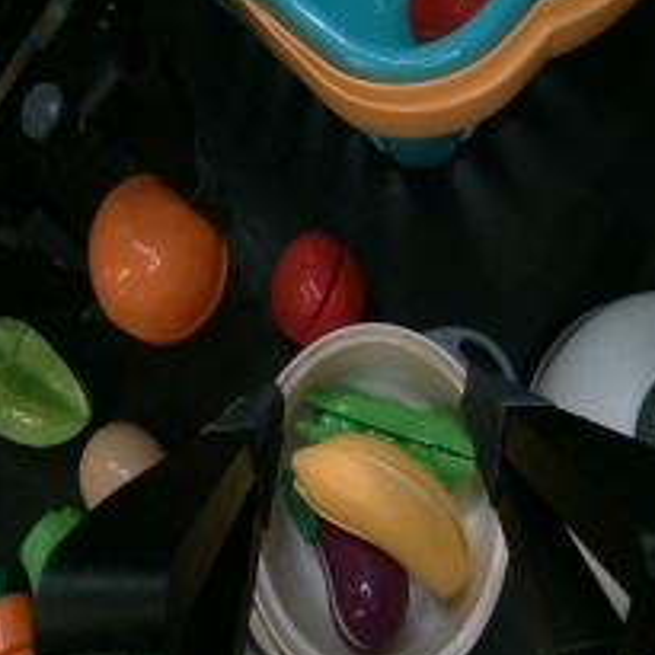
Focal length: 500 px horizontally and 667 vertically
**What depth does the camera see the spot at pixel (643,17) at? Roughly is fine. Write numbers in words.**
two hundred seventy-five millimetres

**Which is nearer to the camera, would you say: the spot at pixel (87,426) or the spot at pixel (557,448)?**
the spot at pixel (557,448)

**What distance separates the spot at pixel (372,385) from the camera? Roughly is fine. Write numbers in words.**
two hundred fifty-four millimetres

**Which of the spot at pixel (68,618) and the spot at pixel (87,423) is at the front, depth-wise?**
the spot at pixel (68,618)

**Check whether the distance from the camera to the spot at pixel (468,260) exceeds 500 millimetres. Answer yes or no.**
no

